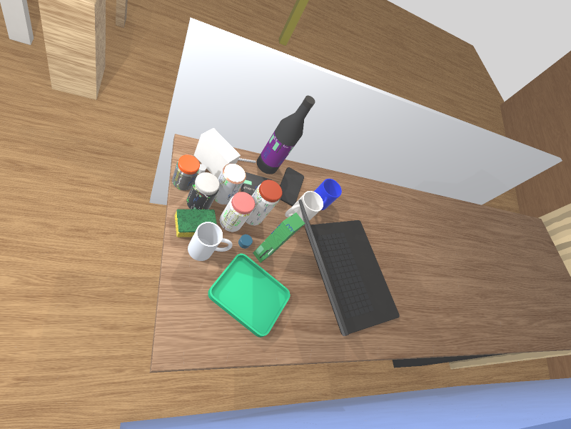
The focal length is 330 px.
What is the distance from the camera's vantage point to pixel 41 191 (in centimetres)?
159.4

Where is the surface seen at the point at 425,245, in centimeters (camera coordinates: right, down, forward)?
(54.0, 12.0, 128.2)

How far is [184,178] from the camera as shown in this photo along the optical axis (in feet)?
2.89

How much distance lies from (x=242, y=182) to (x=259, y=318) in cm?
35.8

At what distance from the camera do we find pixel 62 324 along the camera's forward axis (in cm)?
138.6

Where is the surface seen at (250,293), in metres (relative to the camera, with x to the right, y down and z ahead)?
(-0.093, 0.209, 0.875)

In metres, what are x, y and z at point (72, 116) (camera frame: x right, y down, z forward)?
(-1.189, -0.548, 1.847)

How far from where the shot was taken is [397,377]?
6.467ft

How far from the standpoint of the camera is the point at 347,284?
3.336 feet

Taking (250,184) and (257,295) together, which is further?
(250,184)

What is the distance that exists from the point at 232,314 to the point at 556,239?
5.930 ft

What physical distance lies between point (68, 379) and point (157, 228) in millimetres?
752

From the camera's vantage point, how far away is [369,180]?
1.32 m

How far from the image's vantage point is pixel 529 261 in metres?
1.56

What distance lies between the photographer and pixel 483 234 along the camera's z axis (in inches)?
58.81

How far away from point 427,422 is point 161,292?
23.89 inches

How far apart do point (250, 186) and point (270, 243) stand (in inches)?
9.15

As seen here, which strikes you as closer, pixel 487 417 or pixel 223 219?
pixel 487 417

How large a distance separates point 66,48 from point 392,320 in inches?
77.08

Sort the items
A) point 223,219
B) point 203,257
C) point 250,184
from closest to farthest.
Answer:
point 203,257
point 223,219
point 250,184

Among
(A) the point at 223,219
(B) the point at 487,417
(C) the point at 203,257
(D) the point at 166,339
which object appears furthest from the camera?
(A) the point at 223,219

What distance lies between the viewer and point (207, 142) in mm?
935

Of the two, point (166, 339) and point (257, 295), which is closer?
point (166, 339)
